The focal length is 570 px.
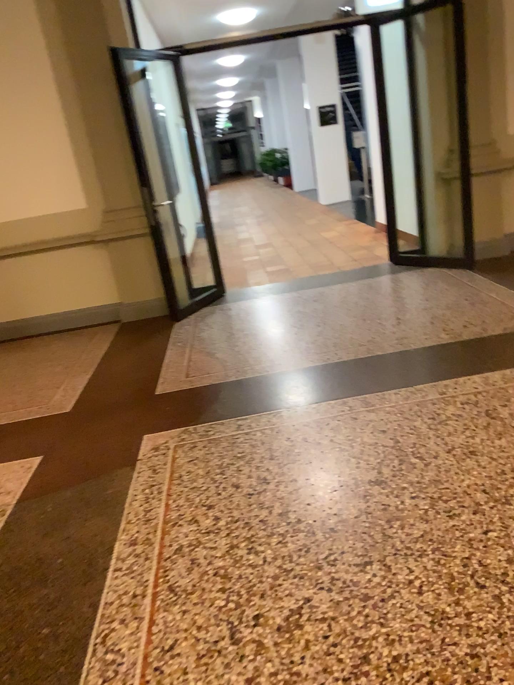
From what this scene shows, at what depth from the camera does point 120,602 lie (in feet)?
6.24

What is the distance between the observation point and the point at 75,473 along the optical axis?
2.78 metres

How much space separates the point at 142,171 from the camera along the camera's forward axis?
191 inches

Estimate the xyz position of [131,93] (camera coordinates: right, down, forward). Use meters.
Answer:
(-1.04, -2.01, 4.72)

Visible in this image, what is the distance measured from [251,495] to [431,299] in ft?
8.61

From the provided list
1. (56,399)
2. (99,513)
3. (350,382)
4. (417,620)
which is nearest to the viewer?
(417,620)

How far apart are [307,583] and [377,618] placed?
0.26 metres

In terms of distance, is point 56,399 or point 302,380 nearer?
point 302,380

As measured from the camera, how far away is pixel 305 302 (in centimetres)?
489

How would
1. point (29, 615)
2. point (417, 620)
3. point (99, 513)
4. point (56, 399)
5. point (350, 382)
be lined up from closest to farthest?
point (417, 620) < point (29, 615) < point (99, 513) < point (350, 382) < point (56, 399)

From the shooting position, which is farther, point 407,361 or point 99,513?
point 407,361

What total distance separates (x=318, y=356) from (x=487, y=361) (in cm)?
103

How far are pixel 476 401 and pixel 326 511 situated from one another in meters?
1.04

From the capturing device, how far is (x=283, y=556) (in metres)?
1.98

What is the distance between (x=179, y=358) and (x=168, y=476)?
159cm

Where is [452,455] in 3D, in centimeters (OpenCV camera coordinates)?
(82, 50, 237)

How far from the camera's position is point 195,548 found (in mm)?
2096

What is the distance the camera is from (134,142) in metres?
4.78

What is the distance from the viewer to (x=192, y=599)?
1856mm

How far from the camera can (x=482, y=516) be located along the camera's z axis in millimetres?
1996

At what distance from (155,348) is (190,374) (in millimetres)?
857

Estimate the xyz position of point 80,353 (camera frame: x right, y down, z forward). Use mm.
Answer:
(-1461, 152, 4719)

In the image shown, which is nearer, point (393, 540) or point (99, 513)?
point (393, 540)
